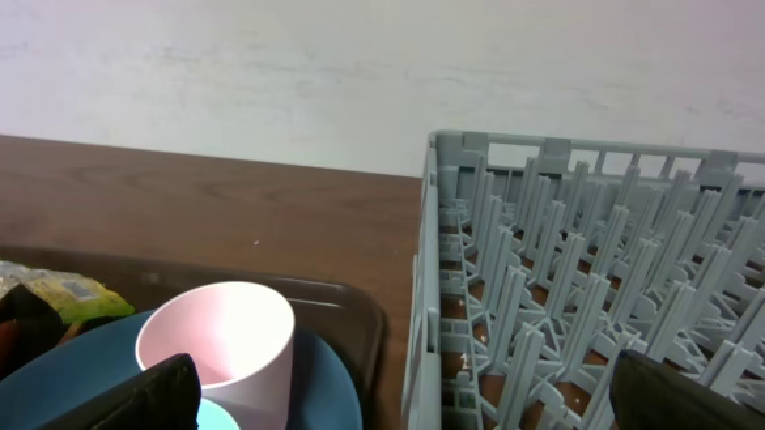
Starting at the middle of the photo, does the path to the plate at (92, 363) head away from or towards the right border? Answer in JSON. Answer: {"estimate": "away from"}
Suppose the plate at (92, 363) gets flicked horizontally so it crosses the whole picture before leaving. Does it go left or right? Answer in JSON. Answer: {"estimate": "right"}
